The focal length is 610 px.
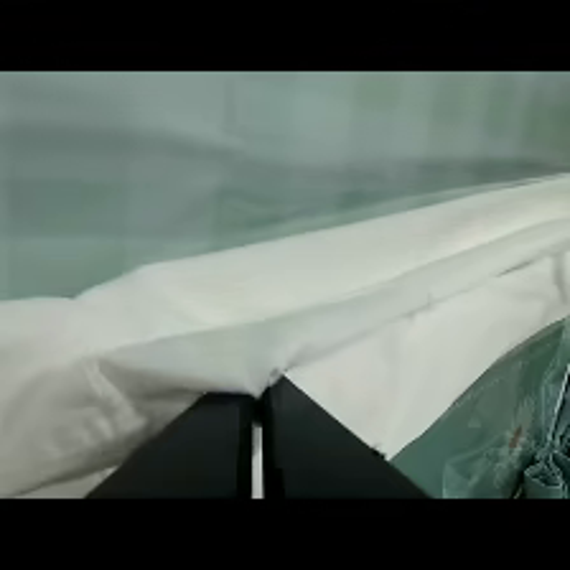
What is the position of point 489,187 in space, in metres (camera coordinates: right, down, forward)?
(0.158, -0.076, 0.430)

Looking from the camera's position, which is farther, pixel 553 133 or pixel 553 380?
pixel 553 380

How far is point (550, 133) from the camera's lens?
498 mm

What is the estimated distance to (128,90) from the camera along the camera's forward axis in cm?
18.9

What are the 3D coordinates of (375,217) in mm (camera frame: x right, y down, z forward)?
(57, -41, 320)

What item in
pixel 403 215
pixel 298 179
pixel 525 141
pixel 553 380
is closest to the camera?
pixel 298 179

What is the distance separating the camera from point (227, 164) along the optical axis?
0.750 ft

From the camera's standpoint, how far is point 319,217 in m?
0.282

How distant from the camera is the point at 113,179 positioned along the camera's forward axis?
0.630 ft

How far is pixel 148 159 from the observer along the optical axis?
201 mm

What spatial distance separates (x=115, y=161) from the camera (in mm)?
191

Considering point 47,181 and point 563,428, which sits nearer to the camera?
point 47,181

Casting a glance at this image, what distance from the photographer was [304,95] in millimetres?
252

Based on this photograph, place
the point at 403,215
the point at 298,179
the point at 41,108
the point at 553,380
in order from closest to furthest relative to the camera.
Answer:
the point at 41,108, the point at 298,179, the point at 403,215, the point at 553,380

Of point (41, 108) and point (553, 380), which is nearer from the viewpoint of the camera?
point (41, 108)

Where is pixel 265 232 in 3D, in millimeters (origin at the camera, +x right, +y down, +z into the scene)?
(0, -26, 255)

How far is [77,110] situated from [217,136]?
2.26 inches

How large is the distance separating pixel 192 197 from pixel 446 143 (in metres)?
0.203

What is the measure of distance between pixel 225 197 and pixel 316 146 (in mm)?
59

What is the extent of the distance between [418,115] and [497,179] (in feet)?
0.450

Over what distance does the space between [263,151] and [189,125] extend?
4.0 cm

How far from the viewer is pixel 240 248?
0.805 ft
